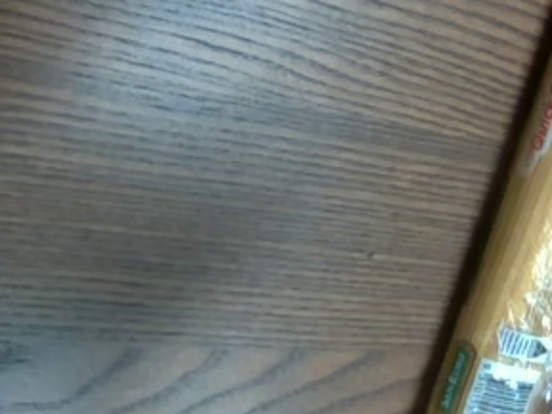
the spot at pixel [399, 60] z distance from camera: 22.5 cm
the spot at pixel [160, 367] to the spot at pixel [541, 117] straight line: 17.0 cm
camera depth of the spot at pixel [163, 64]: 20.2 cm
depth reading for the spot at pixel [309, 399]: 24.8 cm
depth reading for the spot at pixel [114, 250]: 21.1 cm
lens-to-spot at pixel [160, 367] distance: 22.6 cm
